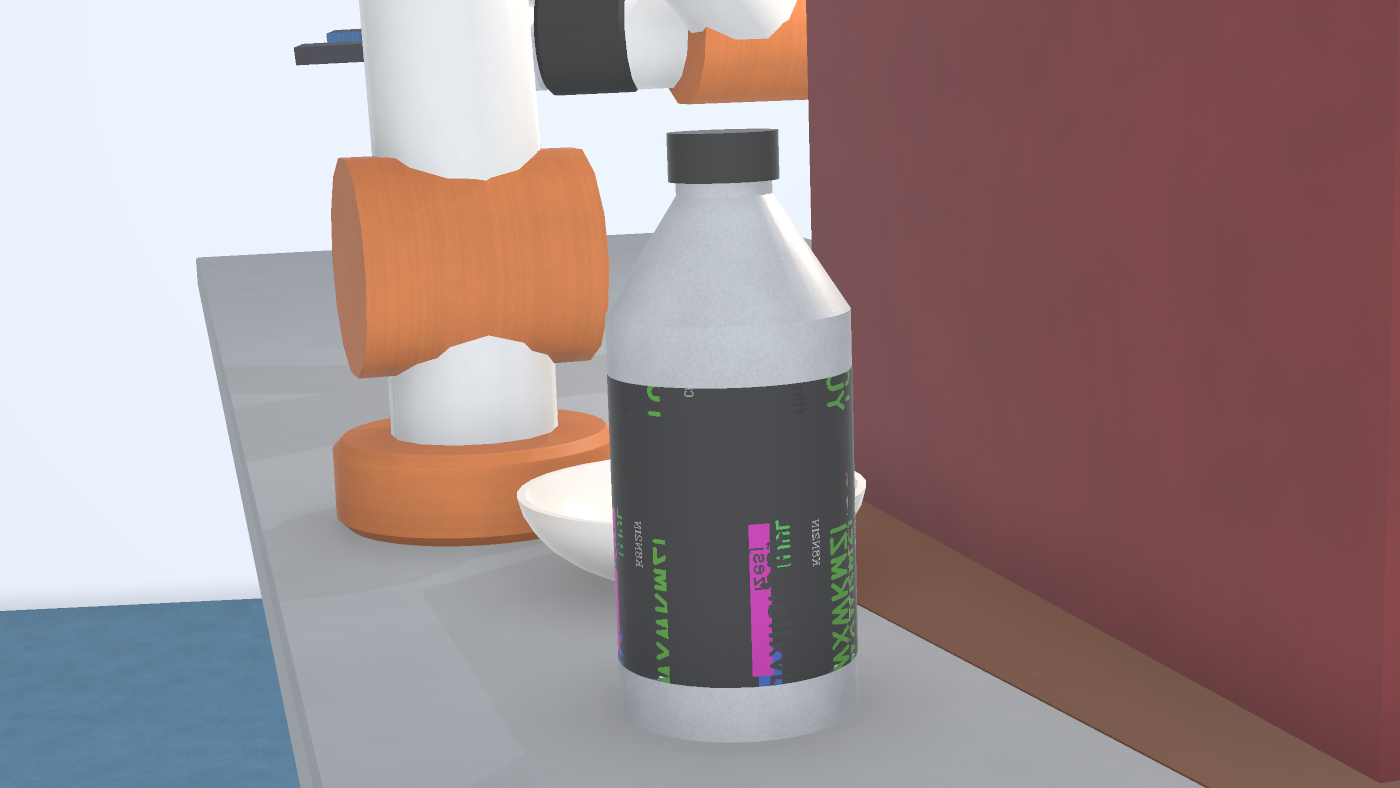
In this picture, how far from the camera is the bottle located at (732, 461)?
Estimated at 20.5 in.
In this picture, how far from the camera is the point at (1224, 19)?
Estimated at 20.7 in.
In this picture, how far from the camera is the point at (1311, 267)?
Estimated at 19.6 in.
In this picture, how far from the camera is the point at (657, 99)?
Estimated at 144.5 in.
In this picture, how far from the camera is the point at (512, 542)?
Estimated at 30.1 in.
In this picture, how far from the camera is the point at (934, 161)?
Estimated at 28.2 in.
